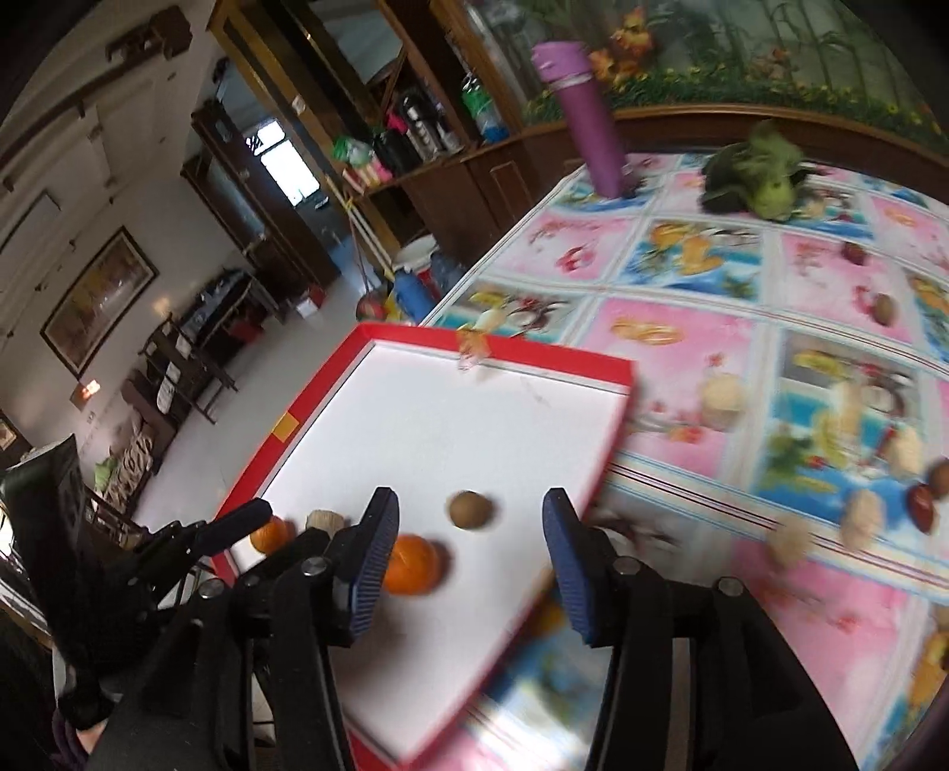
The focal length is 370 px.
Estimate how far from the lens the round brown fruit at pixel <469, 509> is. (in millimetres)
179 mm.
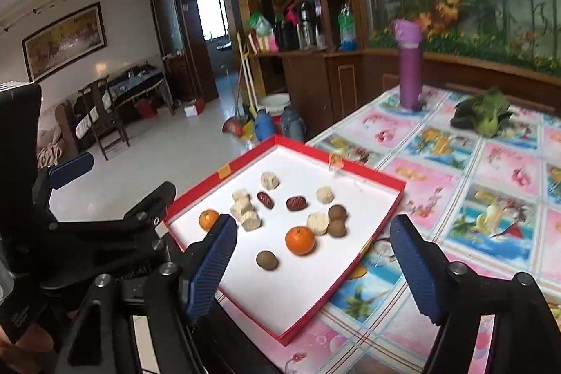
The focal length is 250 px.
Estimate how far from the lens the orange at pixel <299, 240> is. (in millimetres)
262 mm.
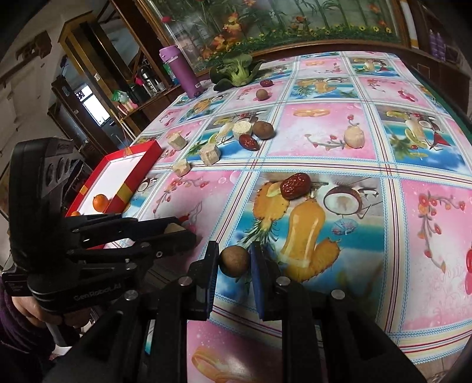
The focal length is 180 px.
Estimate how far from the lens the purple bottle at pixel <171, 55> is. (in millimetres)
416 mm.
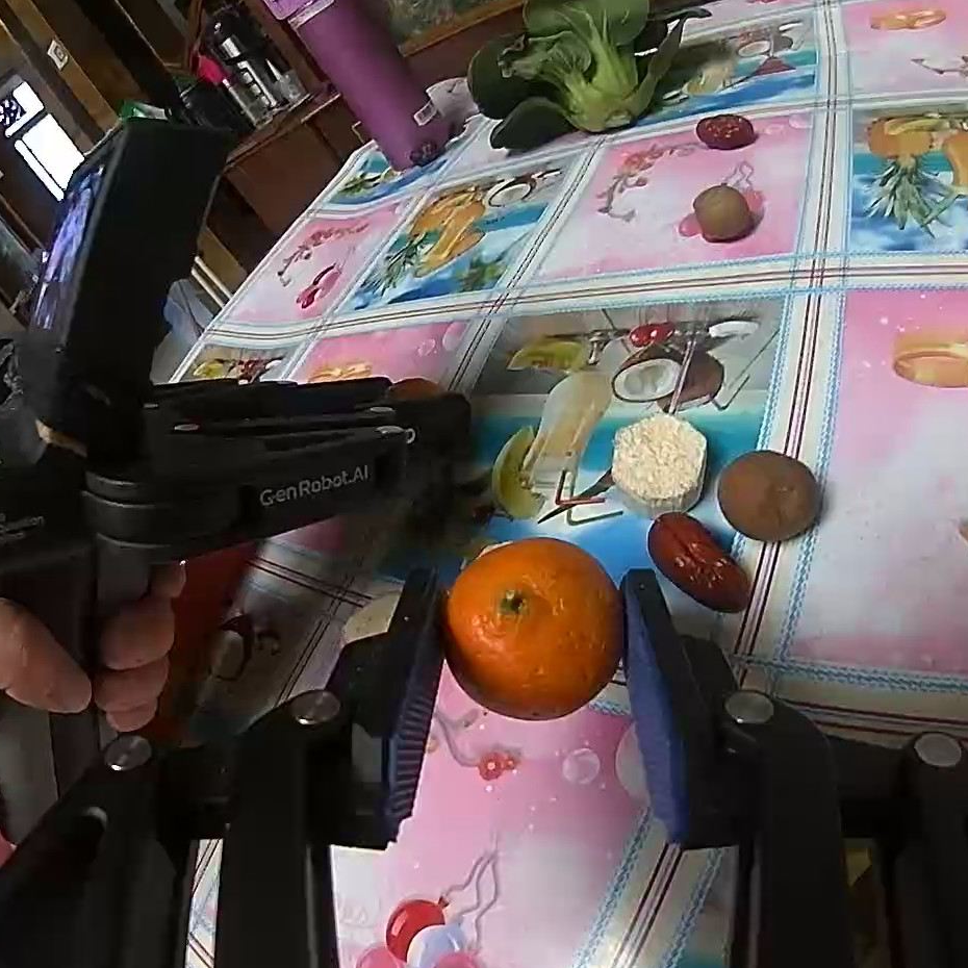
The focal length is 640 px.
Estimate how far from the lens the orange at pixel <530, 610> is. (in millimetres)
103 mm.
